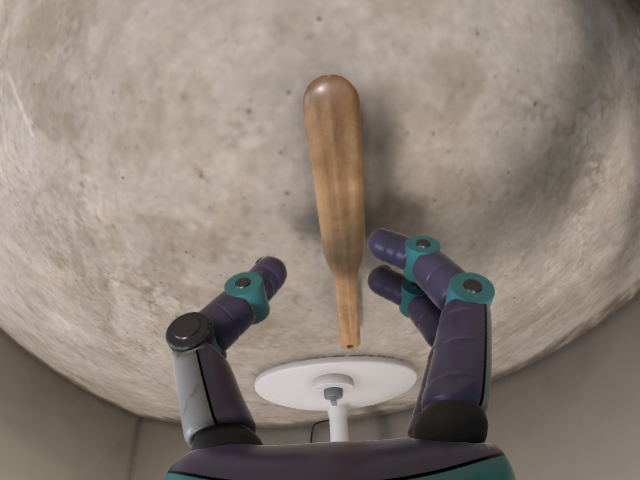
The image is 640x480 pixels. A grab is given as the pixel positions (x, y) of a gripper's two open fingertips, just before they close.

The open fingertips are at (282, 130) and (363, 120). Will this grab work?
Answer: No

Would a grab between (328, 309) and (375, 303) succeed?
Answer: No

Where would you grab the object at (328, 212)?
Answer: [[311, 245], [371, 239]]

